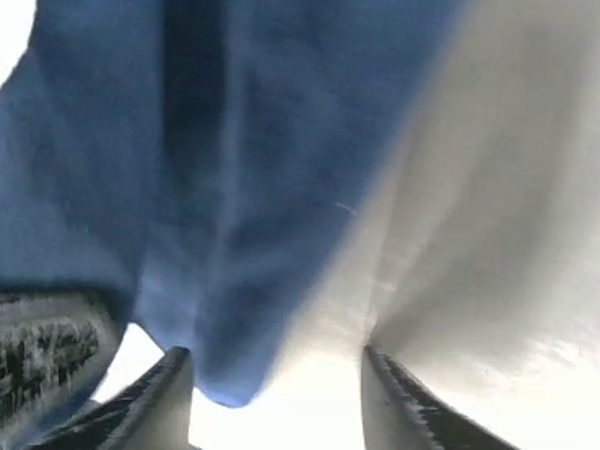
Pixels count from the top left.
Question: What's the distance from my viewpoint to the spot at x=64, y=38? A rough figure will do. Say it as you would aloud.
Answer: eleven centimetres

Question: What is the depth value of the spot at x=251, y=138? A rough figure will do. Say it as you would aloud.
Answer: thirteen centimetres

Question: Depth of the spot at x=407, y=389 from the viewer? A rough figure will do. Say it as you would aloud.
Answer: eleven centimetres

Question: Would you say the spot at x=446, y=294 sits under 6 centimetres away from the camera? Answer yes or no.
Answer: no

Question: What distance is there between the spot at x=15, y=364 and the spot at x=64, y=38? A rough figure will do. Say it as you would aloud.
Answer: six centimetres

